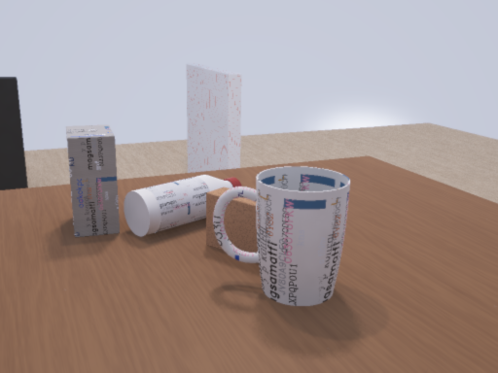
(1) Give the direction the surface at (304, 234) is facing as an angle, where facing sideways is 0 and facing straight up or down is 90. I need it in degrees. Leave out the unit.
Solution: 3
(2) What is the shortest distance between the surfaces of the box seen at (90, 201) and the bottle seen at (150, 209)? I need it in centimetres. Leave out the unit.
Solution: 0.7
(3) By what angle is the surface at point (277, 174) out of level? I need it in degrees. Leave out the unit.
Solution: 89
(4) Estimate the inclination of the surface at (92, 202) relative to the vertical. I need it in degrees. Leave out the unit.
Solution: 0
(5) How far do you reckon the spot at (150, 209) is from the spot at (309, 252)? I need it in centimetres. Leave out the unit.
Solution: 21.5
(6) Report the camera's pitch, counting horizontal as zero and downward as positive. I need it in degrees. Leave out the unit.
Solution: 17
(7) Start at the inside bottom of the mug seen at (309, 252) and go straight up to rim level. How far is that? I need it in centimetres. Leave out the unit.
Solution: 10.0
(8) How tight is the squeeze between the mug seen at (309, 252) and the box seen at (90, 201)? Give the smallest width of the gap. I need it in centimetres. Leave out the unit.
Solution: 15.5
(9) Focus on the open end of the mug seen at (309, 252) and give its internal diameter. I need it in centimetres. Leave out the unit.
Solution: 7.8
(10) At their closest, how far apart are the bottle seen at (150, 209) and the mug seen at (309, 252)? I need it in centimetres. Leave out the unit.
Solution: 11.3
